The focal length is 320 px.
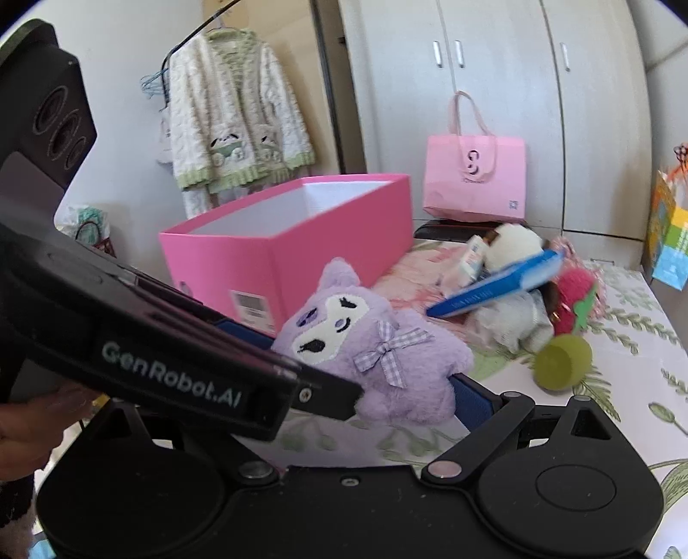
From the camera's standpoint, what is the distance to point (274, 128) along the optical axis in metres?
1.082

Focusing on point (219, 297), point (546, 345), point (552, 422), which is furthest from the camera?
point (219, 297)

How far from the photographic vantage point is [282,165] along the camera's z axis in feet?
3.730

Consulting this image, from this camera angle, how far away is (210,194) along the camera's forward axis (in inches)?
39.59

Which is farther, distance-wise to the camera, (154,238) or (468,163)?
(154,238)

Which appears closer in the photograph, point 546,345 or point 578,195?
point 546,345

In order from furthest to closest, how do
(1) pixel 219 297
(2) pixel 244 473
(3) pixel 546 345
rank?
(1) pixel 219 297 → (3) pixel 546 345 → (2) pixel 244 473

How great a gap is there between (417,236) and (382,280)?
600 millimetres

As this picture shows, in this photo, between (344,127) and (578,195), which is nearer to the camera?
(578,195)

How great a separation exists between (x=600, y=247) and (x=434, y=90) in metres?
0.769

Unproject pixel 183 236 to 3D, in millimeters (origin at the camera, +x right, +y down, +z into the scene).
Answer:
(-165, -67, 286)

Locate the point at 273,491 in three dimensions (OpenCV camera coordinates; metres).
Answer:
(-0.014, 0.034, 0.050)

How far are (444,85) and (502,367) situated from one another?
974mm

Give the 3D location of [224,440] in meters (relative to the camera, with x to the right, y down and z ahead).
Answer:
(-0.030, 0.033, 0.068)

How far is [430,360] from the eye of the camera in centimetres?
12.6

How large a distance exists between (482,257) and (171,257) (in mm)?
353

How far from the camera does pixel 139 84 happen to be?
1.026 m

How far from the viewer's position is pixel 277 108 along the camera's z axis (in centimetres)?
104.7

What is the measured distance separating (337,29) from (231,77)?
0.574m

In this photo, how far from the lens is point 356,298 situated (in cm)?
14.7

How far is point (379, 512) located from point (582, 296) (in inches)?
10.01

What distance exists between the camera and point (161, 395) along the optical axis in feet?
0.206

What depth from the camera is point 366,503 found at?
47 millimetres
